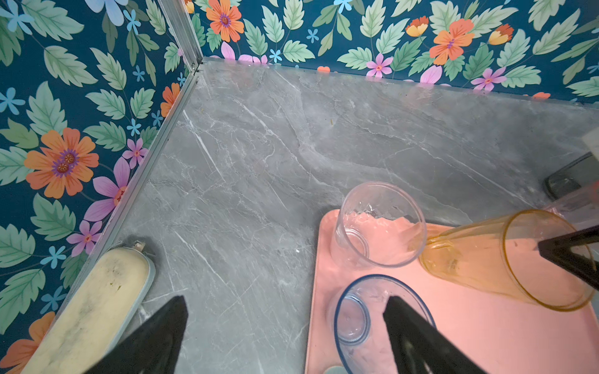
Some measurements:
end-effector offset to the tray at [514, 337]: 304 mm to the right / 207 mm down / 104 mm forward
